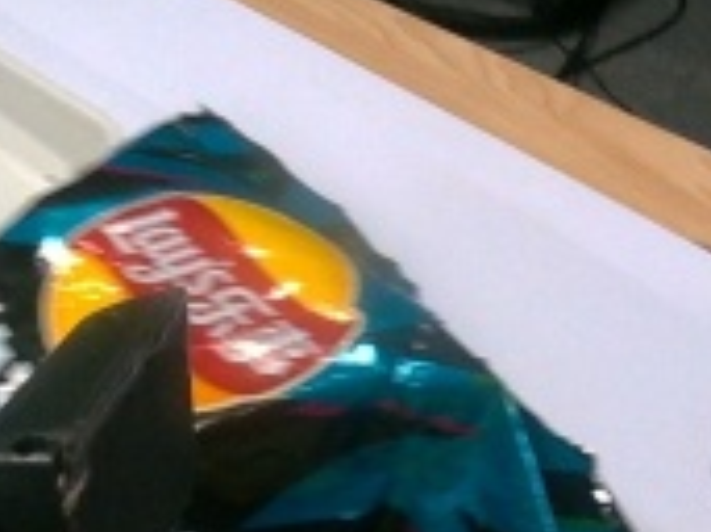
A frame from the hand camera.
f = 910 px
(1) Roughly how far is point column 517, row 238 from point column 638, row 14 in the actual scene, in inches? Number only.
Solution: 59.3
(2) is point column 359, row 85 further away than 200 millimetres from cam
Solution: Yes.
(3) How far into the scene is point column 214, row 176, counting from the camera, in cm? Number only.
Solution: 20.2
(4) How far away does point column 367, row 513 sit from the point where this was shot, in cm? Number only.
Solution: 17.3
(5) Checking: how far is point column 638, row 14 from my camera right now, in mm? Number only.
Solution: 1710
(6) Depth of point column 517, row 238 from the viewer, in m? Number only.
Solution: 0.354
